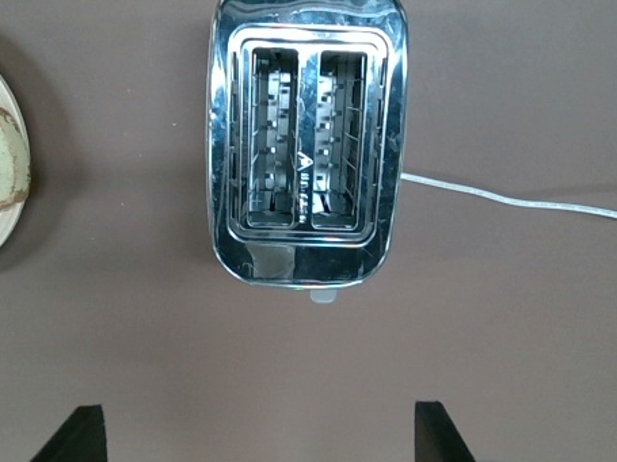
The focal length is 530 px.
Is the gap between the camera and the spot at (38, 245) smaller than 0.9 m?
Yes
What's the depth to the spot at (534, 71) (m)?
Around 0.578 m
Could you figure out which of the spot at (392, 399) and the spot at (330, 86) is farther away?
The spot at (392, 399)
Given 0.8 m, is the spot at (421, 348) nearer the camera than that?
Yes
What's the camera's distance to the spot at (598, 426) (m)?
Around 0.694 m
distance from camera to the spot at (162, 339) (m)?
Around 0.640 m
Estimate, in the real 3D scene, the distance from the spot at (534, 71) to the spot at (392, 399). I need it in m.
Around 0.426 m
